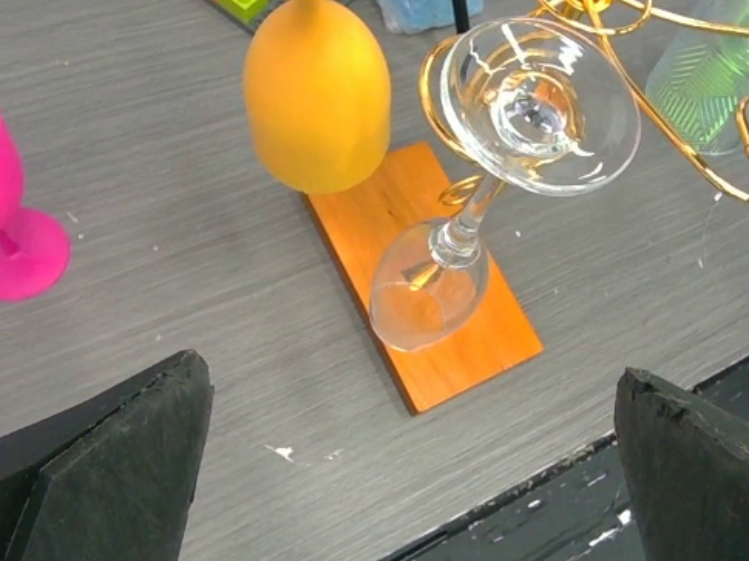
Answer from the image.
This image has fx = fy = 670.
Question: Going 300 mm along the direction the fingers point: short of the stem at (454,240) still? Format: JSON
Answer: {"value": false}

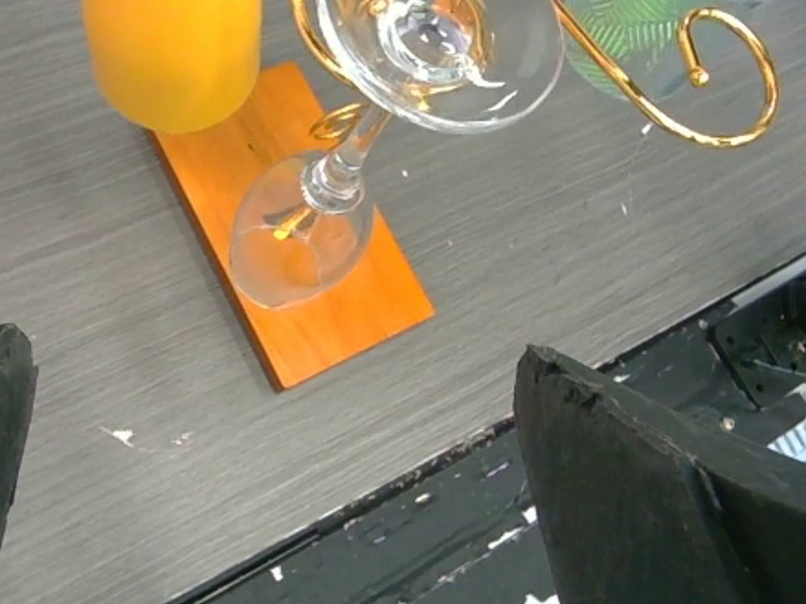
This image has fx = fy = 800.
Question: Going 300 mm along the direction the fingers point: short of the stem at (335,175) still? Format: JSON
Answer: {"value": false}

